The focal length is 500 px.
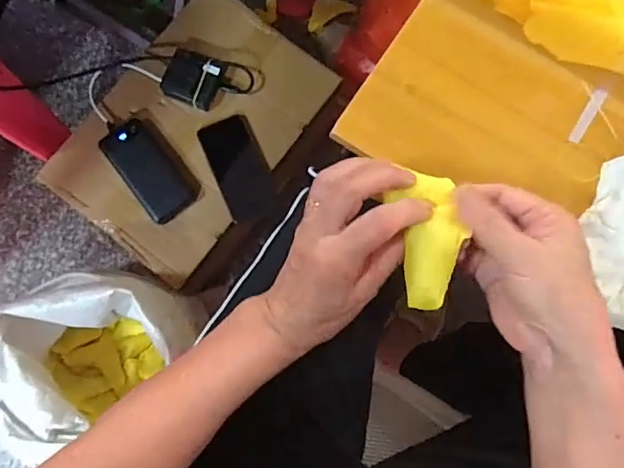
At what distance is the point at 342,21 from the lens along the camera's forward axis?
1.010m

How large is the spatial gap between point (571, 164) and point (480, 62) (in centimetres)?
12.0

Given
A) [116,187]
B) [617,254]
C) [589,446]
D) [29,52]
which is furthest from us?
[29,52]

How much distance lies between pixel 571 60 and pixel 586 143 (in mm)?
77

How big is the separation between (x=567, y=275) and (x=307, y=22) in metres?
0.837

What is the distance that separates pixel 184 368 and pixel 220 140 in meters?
0.487

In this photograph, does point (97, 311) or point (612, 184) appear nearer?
point (612, 184)

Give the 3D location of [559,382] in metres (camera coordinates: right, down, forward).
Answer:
(0.147, 0.088, 0.312)

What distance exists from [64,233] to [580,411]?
0.864 m

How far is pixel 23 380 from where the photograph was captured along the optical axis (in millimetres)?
634

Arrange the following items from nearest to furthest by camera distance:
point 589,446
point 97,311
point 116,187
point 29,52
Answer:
point 589,446
point 97,311
point 116,187
point 29,52

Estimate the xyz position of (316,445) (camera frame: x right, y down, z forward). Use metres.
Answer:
(0.003, 0.184, 0.445)

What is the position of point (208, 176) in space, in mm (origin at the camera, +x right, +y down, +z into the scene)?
(-159, -88, 761)

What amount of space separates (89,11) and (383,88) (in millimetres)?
787

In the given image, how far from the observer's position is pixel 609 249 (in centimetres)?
43.7

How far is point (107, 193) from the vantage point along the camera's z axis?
0.726m

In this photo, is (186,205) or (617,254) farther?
(186,205)

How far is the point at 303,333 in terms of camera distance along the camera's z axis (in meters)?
0.345

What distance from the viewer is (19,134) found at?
2.404 ft

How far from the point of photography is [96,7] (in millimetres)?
971

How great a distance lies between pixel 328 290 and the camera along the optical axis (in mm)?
321

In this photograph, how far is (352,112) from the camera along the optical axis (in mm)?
450

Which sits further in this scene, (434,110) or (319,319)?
(434,110)
